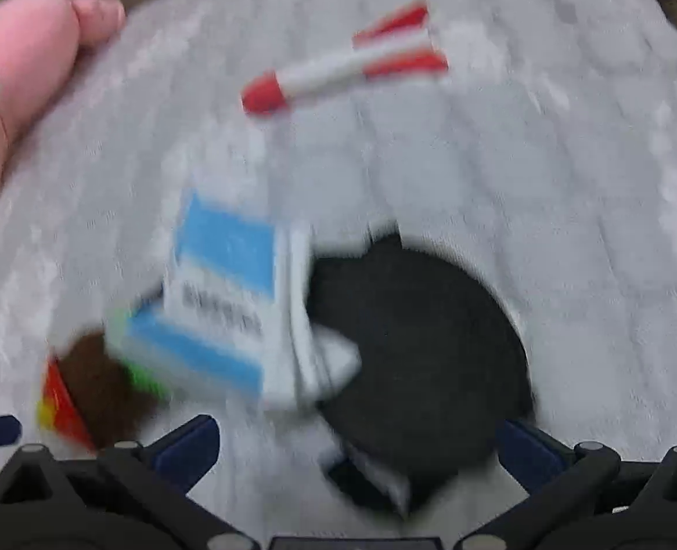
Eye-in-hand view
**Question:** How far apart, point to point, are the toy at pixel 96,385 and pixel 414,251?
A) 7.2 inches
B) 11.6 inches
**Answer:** A) 7.2 inches

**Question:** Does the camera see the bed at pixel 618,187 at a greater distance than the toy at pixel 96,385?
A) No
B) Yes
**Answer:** B) Yes

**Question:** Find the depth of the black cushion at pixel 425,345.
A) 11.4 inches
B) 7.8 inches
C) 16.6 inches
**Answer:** B) 7.8 inches

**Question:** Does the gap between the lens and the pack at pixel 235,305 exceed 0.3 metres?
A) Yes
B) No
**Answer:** B) No

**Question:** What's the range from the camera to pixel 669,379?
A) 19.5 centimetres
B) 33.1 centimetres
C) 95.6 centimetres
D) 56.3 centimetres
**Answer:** A) 19.5 centimetres

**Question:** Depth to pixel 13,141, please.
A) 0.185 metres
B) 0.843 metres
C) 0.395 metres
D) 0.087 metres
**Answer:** C) 0.395 metres

